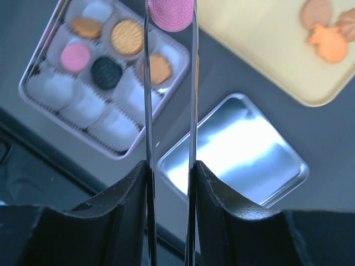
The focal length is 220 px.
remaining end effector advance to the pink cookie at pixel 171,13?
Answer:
75 mm
